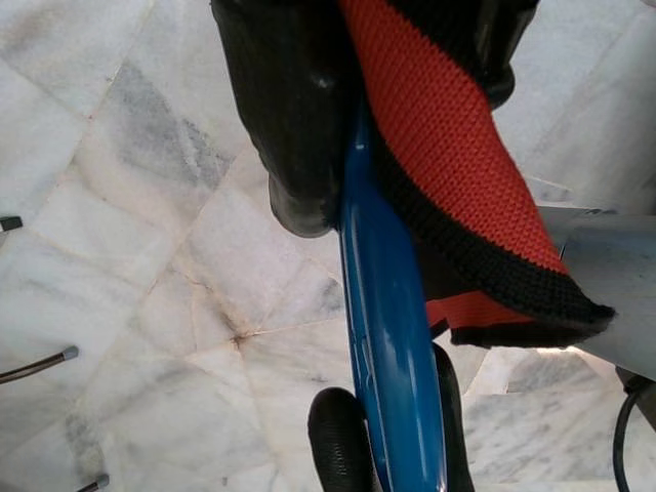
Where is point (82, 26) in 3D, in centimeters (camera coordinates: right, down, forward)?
(-42.7, -39.5, 69.8)

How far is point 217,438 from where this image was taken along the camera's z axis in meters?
1.033

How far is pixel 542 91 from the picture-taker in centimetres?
76.5

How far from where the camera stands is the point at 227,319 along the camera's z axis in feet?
3.006

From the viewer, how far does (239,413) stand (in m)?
1.008

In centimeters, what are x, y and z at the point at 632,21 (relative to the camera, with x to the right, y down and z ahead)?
(55.6, -42.3, 73.4)

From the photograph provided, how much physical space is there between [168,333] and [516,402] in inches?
34.30

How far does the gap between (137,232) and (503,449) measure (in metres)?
1.069

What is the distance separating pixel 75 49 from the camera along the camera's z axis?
711 millimetres

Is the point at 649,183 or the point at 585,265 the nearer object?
the point at 585,265

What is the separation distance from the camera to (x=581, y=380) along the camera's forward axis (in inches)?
39.77

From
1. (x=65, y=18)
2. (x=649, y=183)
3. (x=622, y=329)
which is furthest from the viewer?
(x=649, y=183)

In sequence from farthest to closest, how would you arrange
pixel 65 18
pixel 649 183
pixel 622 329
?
pixel 649 183
pixel 65 18
pixel 622 329

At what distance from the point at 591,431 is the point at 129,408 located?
120.3 cm

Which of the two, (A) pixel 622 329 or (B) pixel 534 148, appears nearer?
(A) pixel 622 329

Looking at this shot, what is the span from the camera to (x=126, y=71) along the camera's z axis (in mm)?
725

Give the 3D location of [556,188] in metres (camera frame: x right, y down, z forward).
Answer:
(0.473, -0.135, 0.836)

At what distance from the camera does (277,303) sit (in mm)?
903

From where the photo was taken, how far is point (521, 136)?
31.24 inches

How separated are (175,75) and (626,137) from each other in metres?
0.884

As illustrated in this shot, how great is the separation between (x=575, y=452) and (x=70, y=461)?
4.445 ft

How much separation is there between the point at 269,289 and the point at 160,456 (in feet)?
1.865
